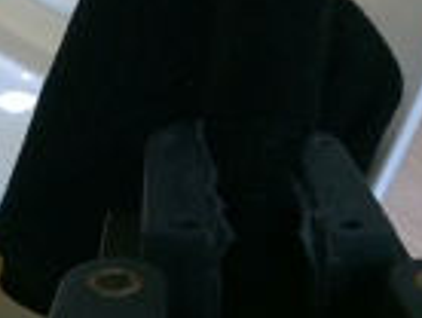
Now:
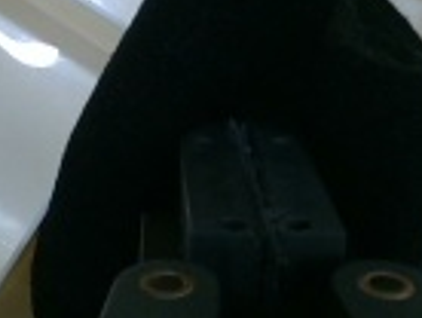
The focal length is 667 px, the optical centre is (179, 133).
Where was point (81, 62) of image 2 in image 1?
[30, 66]
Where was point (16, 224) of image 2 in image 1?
out of view
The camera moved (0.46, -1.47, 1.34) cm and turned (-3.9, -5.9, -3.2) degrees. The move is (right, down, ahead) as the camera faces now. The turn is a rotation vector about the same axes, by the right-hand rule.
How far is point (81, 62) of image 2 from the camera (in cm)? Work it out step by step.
Match in image 1: (30, 66)
Lens distortion: small
Without the rotation = (30, 66) rotated by (3.9, 5.9, 3.2) degrees = (105, 15)
Shift in y = 15 - 62 = -47 px
Pixels from centre = 15 - 133 = -118 px
Depth = (focal length · move down - pixels from centre · move ahead) / shift = (667 · (-1.47) - (-118) · 1.34) / (-47) = (-980.49 - (-158.12)) / (-47) = -822.37 / (-47) = 17.5 cm
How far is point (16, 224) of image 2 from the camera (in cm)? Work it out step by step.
Match in image 1: out of view, so can't triangulate
Depth by eye ≈ 17.3 cm
